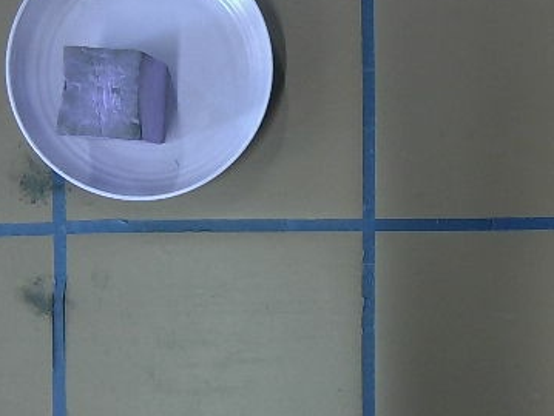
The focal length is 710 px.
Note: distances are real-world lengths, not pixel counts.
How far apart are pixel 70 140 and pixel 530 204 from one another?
1.177ft

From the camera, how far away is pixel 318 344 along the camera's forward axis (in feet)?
1.837

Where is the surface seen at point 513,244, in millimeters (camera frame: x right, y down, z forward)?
(184, 29, 540)

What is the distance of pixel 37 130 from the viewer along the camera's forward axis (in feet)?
1.845

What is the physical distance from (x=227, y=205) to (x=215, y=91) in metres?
0.089

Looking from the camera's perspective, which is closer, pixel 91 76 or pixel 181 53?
pixel 91 76

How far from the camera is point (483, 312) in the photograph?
1.784ft

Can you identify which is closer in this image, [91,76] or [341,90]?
[91,76]

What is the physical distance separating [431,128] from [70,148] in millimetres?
278

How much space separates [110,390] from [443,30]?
384 mm

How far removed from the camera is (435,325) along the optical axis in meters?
0.549

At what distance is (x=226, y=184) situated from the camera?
56.7 cm

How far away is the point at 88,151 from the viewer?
1.877 feet

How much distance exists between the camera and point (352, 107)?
0.554 meters

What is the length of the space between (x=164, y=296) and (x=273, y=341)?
92mm

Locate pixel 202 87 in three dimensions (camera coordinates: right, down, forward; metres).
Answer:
(-0.057, -0.094, 0.564)

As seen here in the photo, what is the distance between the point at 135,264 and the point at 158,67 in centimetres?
15.4

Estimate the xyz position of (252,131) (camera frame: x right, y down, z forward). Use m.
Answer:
(-0.018, -0.057, 0.536)

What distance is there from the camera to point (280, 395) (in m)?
0.564

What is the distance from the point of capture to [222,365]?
570mm

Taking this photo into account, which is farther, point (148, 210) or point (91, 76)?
point (148, 210)
